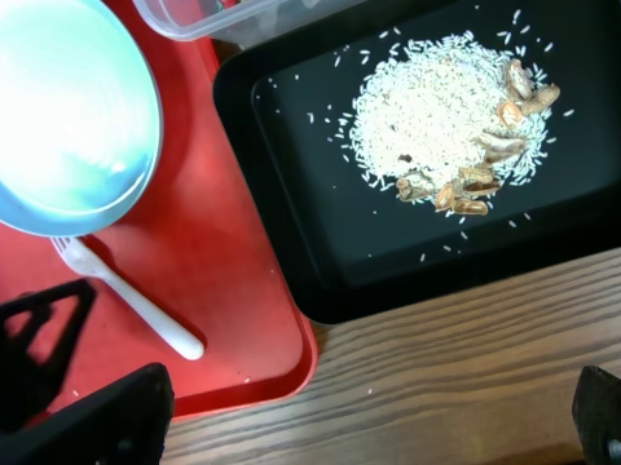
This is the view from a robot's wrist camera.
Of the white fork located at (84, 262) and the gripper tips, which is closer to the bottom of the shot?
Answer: the gripper tips
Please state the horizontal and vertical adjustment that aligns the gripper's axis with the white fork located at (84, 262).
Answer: 23.1 centimetres left, 9.0 centimetres down
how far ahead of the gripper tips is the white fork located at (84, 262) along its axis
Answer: 21.9 centimetres
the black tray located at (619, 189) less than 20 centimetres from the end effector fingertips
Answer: no
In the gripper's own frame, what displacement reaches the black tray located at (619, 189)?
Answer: 16.8 centimetres right, 2.1 centimetres down, 20.2 centimetres forward
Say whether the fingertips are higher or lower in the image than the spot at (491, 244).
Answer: lower
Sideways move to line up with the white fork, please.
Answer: 23.1 centimetres left
